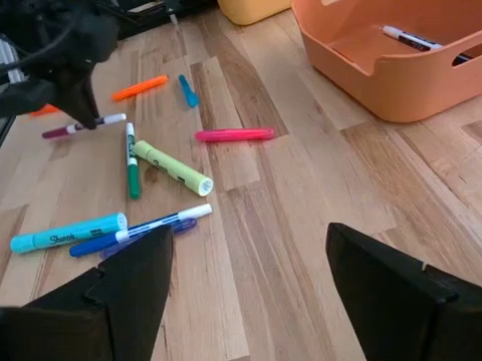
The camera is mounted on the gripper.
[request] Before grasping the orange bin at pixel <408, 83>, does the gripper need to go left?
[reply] No.
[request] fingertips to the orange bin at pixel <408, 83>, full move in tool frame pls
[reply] 13.6 cm to the right / 3.8 cm up / 17.3 cm forward.
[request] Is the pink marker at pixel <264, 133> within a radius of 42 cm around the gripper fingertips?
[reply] Yes.
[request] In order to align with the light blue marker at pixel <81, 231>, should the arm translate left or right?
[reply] Left.
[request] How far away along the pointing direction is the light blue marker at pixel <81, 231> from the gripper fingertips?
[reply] ~17.5 cm.
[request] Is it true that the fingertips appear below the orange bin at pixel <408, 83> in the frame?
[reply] Yes.
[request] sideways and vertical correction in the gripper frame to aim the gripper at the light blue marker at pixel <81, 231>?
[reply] 14.5 cm to the left / 9.7 cm down.
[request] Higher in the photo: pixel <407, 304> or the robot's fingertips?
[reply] The robot's fingertips.
